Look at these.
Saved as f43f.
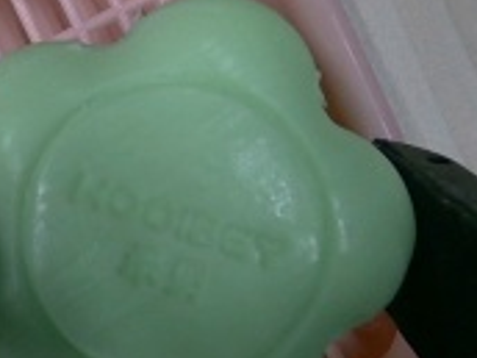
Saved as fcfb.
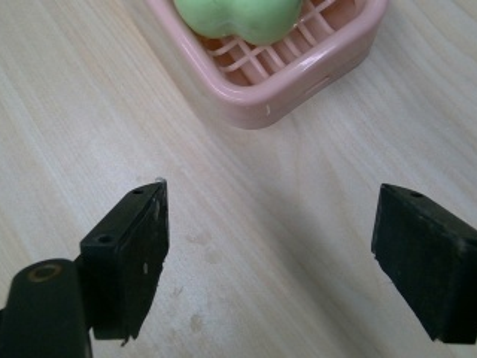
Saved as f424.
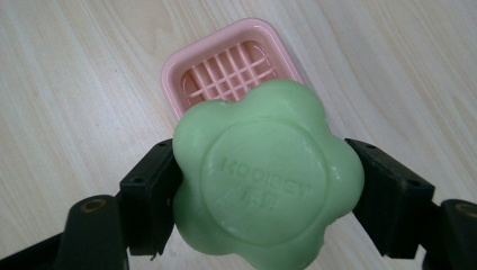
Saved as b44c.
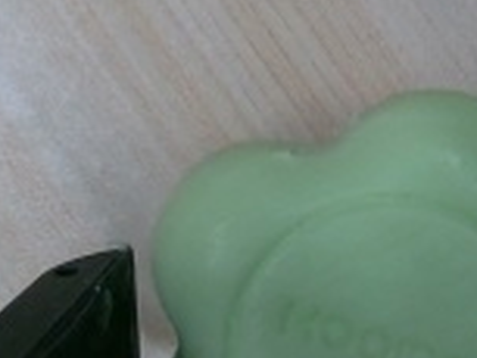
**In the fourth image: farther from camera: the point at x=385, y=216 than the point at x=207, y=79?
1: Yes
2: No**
2

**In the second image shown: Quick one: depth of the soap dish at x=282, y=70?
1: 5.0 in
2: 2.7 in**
1

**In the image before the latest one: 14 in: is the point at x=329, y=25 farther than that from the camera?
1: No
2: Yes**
1

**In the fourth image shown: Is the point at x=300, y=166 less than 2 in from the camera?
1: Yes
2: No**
2

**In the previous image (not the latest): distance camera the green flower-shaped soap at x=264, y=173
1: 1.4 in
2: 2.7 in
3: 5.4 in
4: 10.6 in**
2

